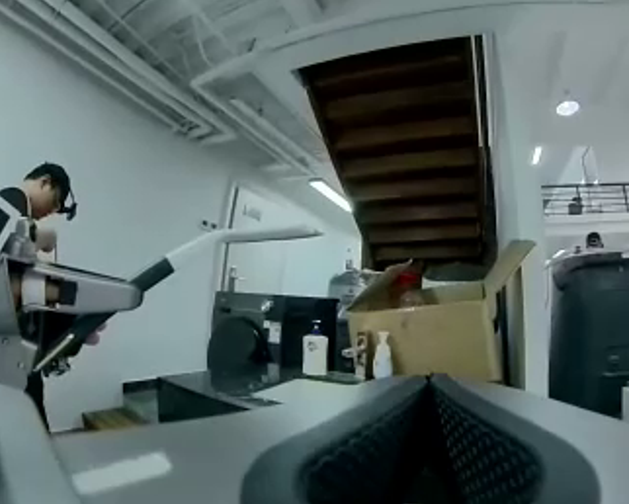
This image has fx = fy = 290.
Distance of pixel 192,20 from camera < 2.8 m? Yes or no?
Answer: Yes
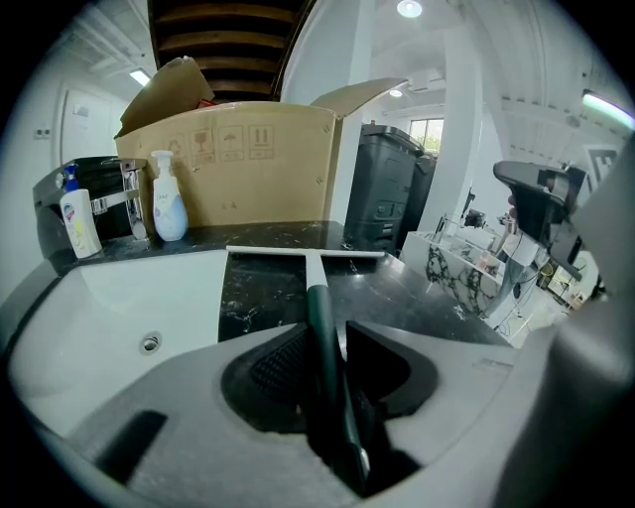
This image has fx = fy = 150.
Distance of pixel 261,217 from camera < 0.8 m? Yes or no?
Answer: Yes
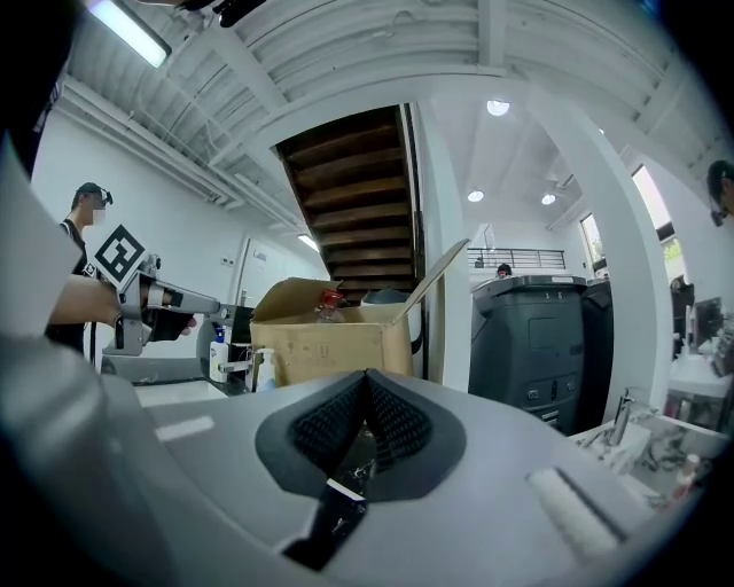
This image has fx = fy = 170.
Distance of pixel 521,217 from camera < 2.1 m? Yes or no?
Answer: No
